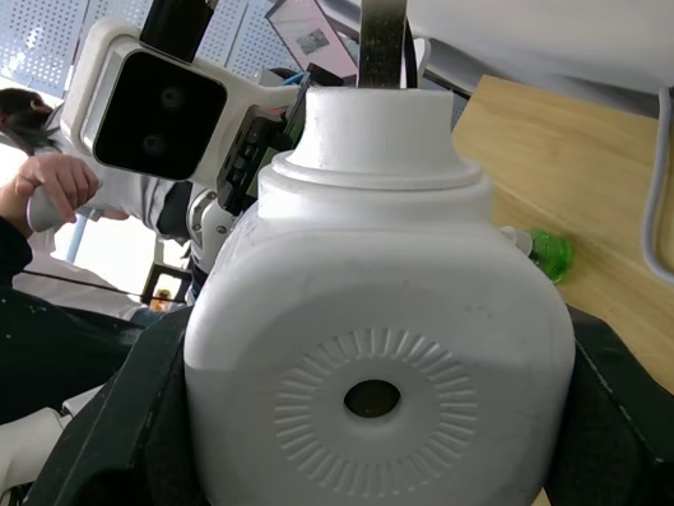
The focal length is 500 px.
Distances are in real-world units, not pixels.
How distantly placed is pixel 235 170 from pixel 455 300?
12.8cm

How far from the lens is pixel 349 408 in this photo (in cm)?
7.4

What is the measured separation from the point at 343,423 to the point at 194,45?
0.150 meters

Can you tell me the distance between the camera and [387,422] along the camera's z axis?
7.4 centimetres

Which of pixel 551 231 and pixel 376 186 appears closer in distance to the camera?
pixel 376 186

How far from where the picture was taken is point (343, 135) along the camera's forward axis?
69 millimetres

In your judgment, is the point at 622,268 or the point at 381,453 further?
the point at 622,268

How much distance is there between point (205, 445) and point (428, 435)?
3.3 cm

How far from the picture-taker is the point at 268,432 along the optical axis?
7.1cm

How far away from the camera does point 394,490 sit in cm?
7.7

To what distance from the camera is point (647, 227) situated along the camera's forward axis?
0.350 meters

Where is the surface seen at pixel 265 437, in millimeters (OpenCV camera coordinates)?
(-10, 27, 72)

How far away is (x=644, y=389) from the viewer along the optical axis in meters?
0.066

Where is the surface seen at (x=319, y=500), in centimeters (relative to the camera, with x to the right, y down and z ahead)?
(-0.3, 3.8, 7.7)

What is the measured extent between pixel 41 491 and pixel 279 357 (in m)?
0.032

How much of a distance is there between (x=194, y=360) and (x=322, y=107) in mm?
39

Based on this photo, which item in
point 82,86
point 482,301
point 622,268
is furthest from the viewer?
point 622,268

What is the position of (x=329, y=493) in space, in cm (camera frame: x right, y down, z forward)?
(-0.1, 3.7, 7.6)

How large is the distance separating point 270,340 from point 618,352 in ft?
0.163

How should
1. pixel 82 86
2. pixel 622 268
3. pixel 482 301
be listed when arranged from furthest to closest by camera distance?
pixel 622 268 > pixel 82 86 > pixel 482 301

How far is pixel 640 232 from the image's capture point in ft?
1.185

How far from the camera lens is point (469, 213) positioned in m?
0.071
